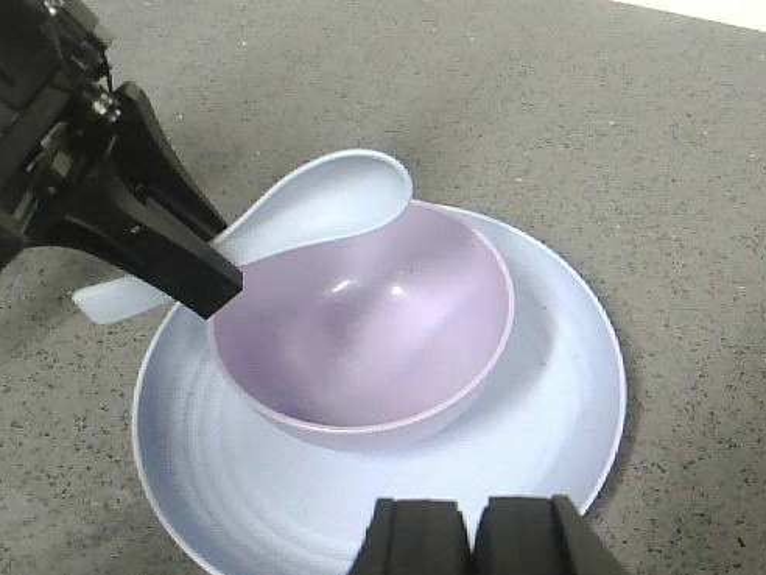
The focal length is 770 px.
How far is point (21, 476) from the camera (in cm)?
35.4
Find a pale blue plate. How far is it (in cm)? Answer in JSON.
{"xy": [550, 413], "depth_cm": 36.3}
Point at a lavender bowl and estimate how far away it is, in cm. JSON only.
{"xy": [363, 337], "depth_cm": 38.2}
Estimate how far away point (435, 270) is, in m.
0.385
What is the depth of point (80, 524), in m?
0.340
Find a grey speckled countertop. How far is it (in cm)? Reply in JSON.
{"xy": [752, 234], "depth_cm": 44.2}
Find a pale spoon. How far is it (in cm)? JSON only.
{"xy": [330, 190], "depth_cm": 30.3}
